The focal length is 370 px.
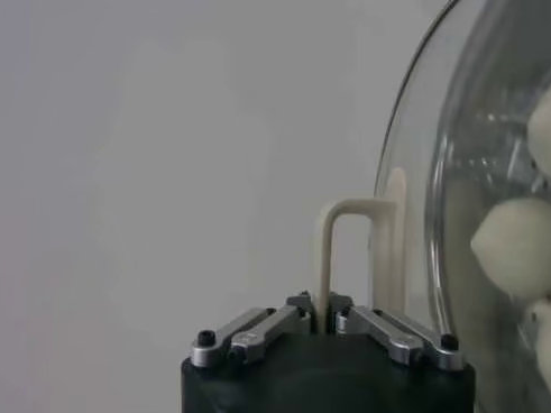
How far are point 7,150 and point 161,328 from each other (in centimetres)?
34.1

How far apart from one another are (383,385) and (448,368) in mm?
32

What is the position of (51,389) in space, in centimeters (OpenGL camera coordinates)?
(-31.7, -26.0, -54.3)

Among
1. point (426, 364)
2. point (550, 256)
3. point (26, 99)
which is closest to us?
point (426, 364)

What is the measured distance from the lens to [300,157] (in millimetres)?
533

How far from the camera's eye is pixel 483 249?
27.6cm

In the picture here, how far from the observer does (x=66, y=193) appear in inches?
21.86

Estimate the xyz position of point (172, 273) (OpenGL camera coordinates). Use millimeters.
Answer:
(-146, -95, -537)

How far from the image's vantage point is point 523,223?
25.5cm

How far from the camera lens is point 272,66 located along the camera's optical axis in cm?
54.4

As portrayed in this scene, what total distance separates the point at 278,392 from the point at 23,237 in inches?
22.20

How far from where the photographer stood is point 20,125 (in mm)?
564

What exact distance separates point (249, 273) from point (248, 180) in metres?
0.13

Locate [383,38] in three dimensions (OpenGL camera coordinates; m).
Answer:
(0.160, 0.248, -0.535)

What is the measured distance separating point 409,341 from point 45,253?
0.56 m

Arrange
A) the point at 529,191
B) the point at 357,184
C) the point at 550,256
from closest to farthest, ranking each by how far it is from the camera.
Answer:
the point at 550,256, the point at 529,191, the point at 357,184

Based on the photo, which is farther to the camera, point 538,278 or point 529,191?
point 529,191

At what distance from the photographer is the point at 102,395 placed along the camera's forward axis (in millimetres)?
535

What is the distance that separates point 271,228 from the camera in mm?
529

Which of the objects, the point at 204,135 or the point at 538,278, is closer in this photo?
the point at 538,278

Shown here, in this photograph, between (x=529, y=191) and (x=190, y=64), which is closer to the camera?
(x=529, y=191)

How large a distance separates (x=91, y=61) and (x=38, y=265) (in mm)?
306

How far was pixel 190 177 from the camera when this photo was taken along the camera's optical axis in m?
0.54
